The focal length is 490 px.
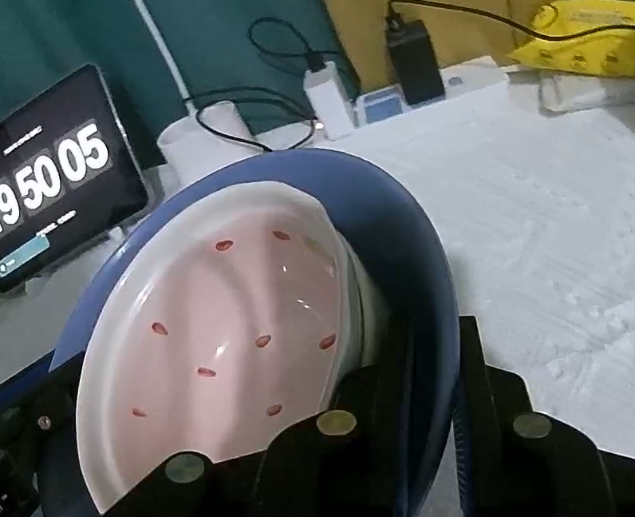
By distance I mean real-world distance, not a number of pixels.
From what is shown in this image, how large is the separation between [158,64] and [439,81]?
0.953ft

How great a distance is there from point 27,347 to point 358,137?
40.7 centimetres

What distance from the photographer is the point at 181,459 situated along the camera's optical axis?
0.078 meters

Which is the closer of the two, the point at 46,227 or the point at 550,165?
the point at 550,165

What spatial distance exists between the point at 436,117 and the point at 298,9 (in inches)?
7.30

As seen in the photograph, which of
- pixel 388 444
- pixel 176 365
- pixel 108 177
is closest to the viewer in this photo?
pixel 388 444

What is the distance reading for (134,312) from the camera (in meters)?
0.184

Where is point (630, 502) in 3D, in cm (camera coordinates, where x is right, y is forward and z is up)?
(4.6, 5.9, -4.1)

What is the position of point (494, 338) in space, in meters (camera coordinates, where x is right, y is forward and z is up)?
(0.099, 0.265, -0.047)

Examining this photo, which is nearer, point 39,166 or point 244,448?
point 244,448

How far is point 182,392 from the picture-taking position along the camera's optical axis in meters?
0.188

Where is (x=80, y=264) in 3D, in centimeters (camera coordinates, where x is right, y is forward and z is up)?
(-27.2, 51.2, -1.4)

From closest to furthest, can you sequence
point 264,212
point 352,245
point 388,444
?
point 388,444
point 352,245
point 264,212

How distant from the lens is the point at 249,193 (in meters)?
0.166

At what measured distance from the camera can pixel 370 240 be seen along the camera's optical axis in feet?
0.446

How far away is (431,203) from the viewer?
36.3cm

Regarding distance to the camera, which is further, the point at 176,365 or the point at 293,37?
the point at 293,37

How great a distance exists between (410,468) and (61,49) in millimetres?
587

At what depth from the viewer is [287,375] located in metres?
0.180

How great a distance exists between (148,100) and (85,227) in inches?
6.13

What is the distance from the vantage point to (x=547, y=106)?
363 millimetres

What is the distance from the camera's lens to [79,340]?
0.187 metres

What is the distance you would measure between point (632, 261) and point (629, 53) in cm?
19.2
